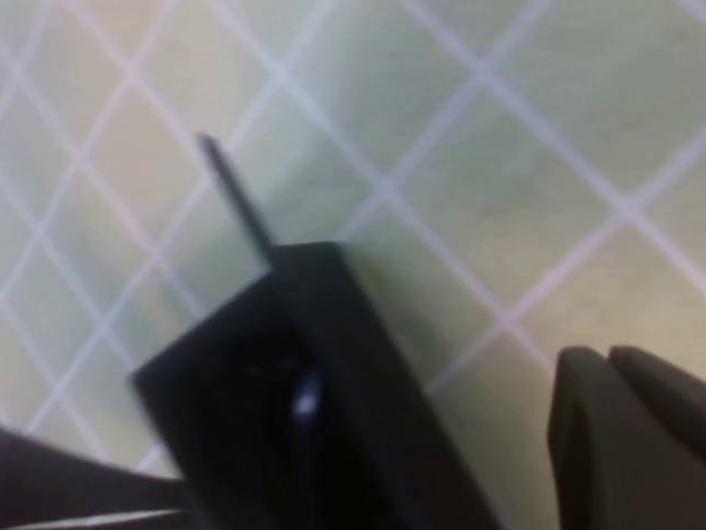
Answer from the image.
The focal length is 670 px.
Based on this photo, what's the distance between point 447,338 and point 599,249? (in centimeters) 4.9
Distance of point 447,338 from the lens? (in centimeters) 20.0
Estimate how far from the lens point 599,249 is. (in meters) 0.182
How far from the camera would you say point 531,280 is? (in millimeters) 191
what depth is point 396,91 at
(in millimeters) 210
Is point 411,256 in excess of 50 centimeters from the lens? no
